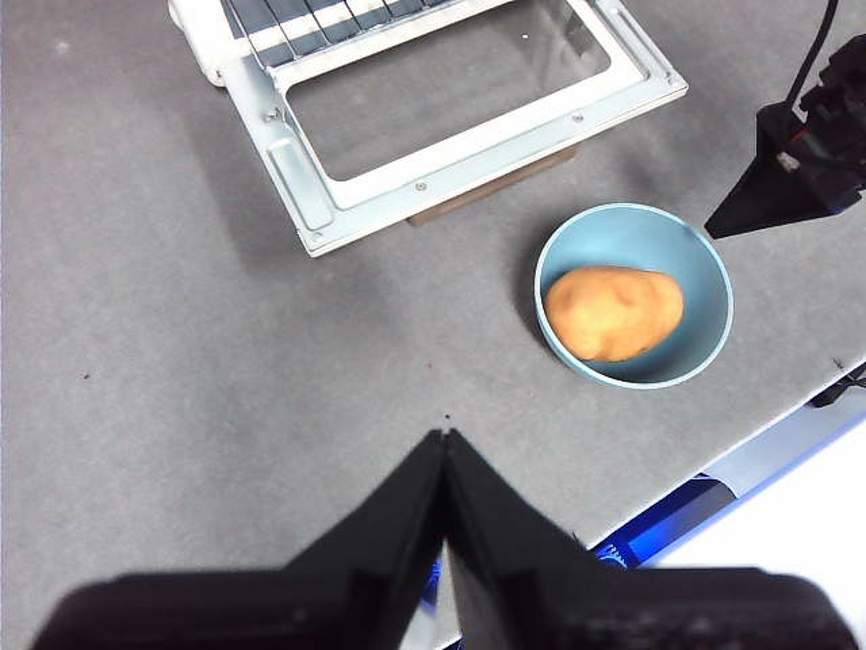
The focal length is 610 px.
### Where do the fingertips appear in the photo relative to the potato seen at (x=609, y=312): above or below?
Below.

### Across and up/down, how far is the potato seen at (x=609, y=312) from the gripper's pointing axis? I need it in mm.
Right by 96 millimetres, then down by 47 millimetres.

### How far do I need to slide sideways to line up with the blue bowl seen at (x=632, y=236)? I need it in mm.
Right by 125 millimetres.

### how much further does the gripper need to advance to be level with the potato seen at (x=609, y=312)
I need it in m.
About 0.235 metres.

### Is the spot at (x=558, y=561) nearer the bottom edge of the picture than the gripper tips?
Yes.

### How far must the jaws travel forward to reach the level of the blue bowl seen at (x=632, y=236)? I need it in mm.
About 299 millimetres.

